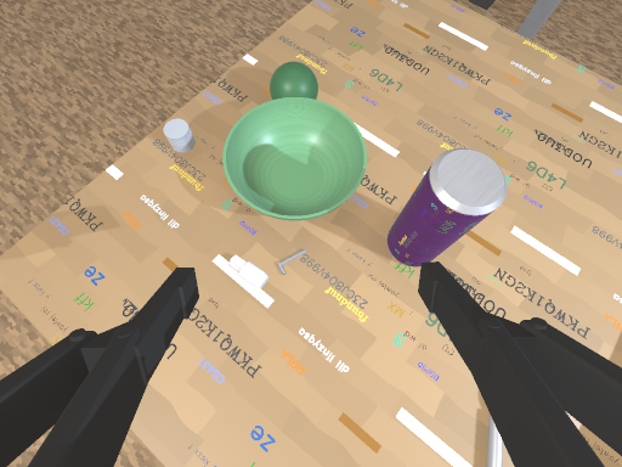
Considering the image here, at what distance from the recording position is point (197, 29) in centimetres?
165.6

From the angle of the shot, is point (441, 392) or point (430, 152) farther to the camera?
point (430, 152)

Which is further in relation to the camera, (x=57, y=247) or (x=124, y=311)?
(x=57, y=247)

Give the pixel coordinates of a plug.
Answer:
(249, 271)

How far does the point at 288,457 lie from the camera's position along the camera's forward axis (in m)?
0.28

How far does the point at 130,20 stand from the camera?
167.1 cm

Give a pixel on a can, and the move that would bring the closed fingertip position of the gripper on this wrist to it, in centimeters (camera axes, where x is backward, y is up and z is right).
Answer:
(446,204), offset (-6.5, 4.1, 9.1)

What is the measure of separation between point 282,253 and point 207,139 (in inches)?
6.67

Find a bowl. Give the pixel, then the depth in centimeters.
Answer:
[294,158], 38.0 centimeters

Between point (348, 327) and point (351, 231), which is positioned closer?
point (348, 327)

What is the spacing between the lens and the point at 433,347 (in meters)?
0.31

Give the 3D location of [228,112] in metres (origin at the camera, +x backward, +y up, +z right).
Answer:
(-0.408, 0.149, -0.101)

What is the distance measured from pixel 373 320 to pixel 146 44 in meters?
1.85

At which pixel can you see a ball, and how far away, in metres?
(293, 82), 0.358 metres

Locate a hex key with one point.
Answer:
[289,259]

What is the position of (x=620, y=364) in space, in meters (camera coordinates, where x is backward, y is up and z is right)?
(-0.310, -0.122, 0.289)

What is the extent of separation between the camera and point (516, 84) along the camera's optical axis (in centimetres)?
43.4

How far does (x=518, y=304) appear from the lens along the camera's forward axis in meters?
0.33

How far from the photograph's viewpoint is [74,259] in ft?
1.10

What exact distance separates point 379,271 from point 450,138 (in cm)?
19.3

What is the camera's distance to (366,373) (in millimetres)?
302

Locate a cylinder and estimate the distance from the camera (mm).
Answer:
(179, 135), 363 mm

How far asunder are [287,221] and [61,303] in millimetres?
232
